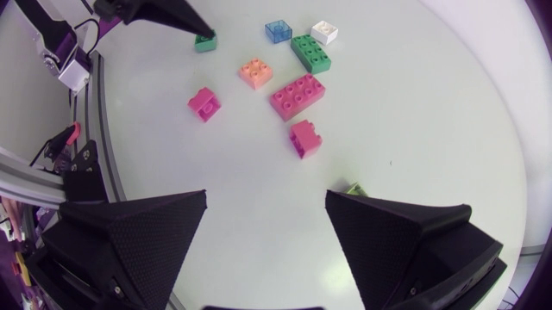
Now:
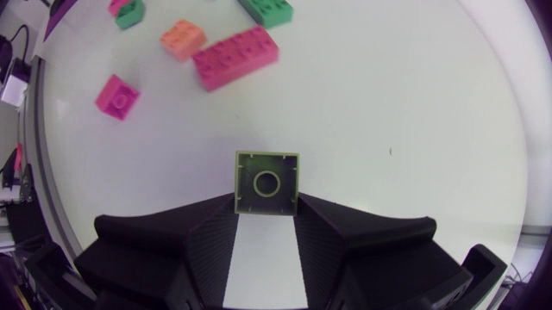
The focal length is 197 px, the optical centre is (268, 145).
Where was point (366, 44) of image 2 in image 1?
[379, 88]
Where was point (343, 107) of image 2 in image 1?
[362, 130]
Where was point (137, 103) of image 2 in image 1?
[218, 112]
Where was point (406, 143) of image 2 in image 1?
[404, 157]
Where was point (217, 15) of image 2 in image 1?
[279, 58]
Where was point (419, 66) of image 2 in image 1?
[418, 103]
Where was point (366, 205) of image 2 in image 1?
[375, 195]
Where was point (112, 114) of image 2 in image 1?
[198, 117]
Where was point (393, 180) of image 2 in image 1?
[394, 181]
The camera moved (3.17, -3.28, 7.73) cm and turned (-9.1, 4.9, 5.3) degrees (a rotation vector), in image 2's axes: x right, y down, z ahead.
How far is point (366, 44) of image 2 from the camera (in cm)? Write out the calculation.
In image 1: (379, 88)
Lens distortion: too large to triangulate
Estimated depth ≈ 16.1 cm
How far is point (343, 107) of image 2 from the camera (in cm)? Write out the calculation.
In image 1: (362, 130)
Lens distortion: too large to triangulate
Estimated depth ≈ 15.0 cm
